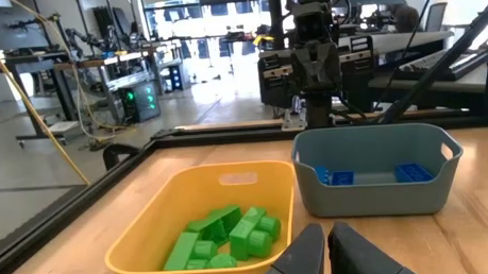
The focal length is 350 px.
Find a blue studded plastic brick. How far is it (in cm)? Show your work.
Position in the image: (410, 173)
Endpoints: (396, 173), (427, 173)
Apparent size = 427 - 396 = 31 px
Real size: about 4.5 cm
Distance from the camera = focal length * real size / apparent size = 350 * 4.5 / 31 = 50.8 cm
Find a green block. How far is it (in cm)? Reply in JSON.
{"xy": [177, 261], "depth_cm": 33.3}
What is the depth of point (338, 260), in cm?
8.9
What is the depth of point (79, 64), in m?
4.04
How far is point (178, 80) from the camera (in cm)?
539.0
